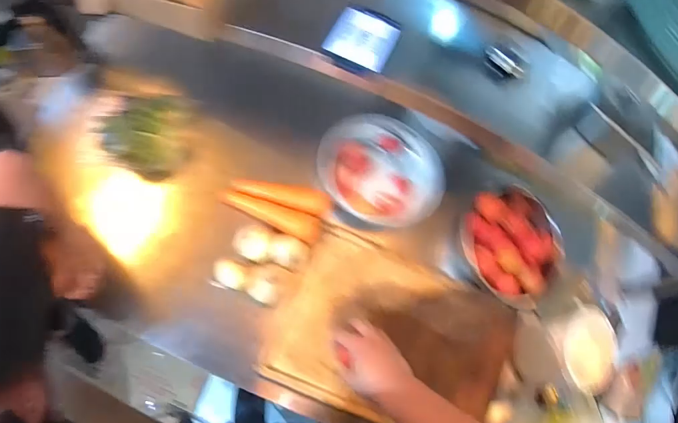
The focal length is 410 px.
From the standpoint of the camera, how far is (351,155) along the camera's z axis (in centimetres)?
81.2

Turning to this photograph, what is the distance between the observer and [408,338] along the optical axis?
72.7 centimetres

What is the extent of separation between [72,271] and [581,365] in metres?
0.973

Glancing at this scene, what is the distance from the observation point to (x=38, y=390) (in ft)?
1.740

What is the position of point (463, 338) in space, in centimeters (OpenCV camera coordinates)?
(24.2, 22.9, 72.6)

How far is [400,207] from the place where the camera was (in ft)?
2.608

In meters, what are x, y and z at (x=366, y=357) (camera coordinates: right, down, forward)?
(0.048, 0.221, 0.607)

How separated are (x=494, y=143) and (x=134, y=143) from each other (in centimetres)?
64.3

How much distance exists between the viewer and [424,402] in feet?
1.724

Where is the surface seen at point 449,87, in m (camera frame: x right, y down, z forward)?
(0.226, -0.243, 0.770)

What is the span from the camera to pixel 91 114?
715 millimetres

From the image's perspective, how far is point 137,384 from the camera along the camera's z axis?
124.9cm

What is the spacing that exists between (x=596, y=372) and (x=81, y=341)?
155.0cm

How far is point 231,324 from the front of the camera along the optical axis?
2.414ft

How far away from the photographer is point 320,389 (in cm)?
64.5
